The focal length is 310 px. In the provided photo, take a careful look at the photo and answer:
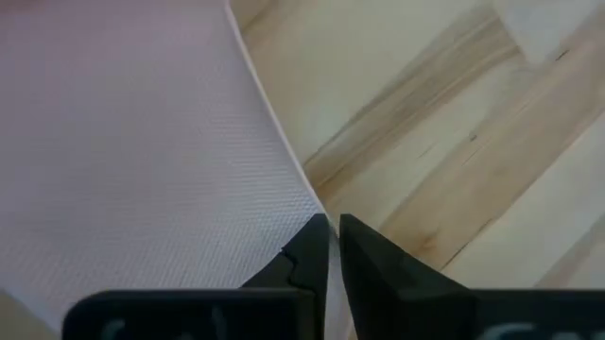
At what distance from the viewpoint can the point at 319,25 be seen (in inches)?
4.71

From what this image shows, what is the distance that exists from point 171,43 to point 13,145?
6.4 centimetres

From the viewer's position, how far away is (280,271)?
0.06 meters

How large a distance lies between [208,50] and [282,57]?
0.091ft

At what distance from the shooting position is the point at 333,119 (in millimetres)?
125

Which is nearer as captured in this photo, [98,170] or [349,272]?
[349,272]

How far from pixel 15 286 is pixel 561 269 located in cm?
24.5

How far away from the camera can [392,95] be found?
130 millimetres

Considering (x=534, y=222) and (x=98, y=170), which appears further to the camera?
(x=534, y=222)

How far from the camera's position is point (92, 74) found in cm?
10.7

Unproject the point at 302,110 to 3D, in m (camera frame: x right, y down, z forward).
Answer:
(-0.001, -0.025, 0.122)

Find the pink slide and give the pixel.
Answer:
(132,142)

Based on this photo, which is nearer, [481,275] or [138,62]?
[138,62]

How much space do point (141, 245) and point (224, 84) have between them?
6.9 cm

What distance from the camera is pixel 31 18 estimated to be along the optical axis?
0.10 meters

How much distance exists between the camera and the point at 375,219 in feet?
0.44

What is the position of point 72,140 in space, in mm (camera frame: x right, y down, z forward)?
(-82, -12, 107)

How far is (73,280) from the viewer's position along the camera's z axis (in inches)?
4.28
